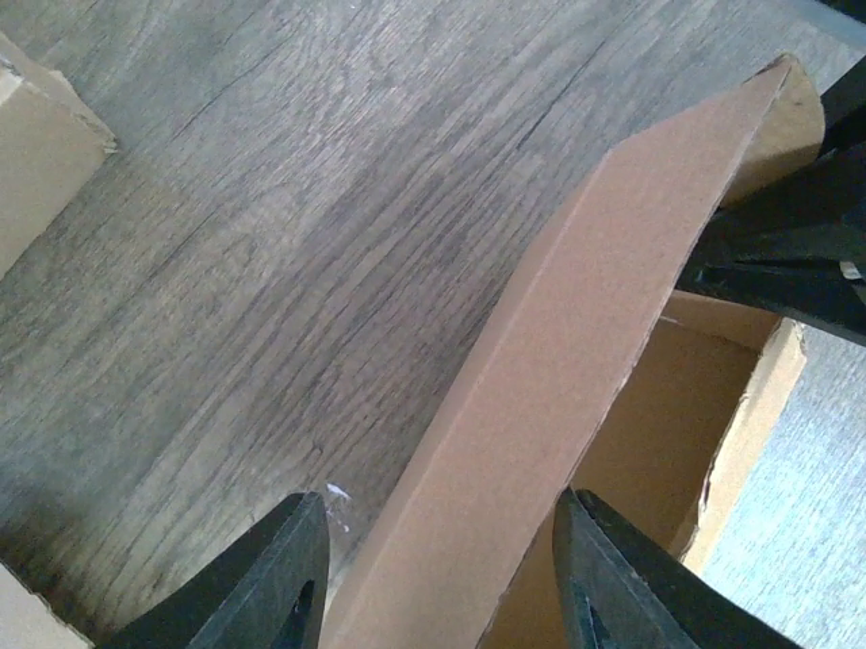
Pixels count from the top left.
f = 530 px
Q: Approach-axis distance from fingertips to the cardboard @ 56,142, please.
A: 0.185 meters
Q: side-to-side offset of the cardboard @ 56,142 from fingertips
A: Left: 0.178 meters
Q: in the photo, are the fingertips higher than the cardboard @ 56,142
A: No
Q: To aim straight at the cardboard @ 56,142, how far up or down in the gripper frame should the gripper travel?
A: Up: 0.048 meters
